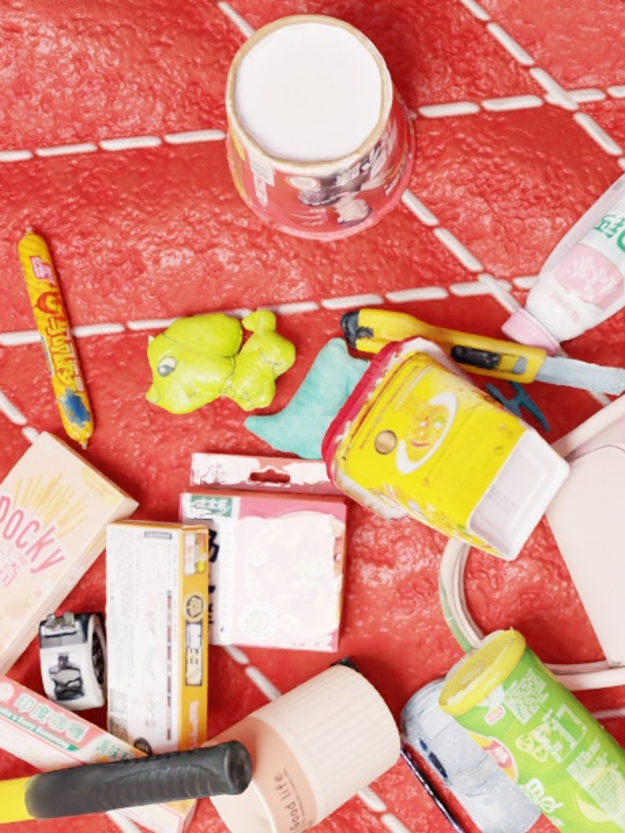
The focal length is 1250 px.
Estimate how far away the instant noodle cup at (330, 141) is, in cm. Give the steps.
Opposite edges: (320, 14), (320, 240)
True span: about 15.5 cm
Span in pixels = 240 - 14 = 226 px
Depth = focal length * true span / span in pixels = 1250 * 15.5 / 226 = 85.7 cm
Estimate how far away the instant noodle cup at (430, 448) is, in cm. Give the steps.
Opposite edges: (349, 395), (542, 517)
True span: about 14.9 cm
Span in pixels = sqrt((542 - 349)^2 + (517 - 395)^2) = 228 px
Depth = focal length * true span / span in pixels = 1250 * 14.9 / 228 = 81.7 cm
